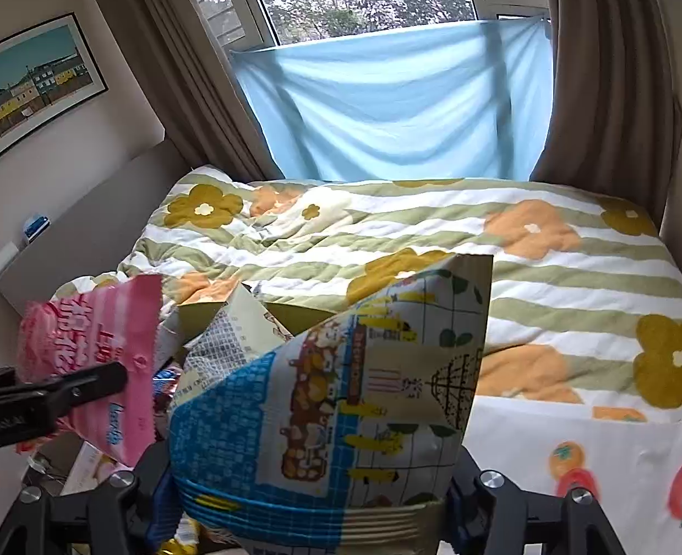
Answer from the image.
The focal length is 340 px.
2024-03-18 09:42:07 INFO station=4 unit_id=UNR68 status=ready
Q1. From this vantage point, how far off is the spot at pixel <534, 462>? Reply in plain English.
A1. Looks like 27.4 cm.

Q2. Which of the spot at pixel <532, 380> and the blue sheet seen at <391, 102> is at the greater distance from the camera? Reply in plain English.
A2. the blue sheet seen at <391, 102>

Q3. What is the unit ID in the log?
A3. The unit ID is UNR68.

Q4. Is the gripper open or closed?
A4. The gripper is closed around a blue and cream bag.

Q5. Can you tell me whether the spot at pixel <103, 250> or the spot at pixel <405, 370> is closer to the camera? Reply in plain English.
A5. the spot at pixel <405, 370>

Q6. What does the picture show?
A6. A robotic gripper holds a blue and cream patterned snack bag in front of a bed with flowered, striped bedding.

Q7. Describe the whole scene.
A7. A bedroom has a bed with green and white striped, flowered bedding beneath a window partly covered by a light blue cloth. Brown curtains hang on both sides, and a framed picture is on the left wall. In the foreground, black grippers are near a pink bag and a blue and cream bag, with more packets below.

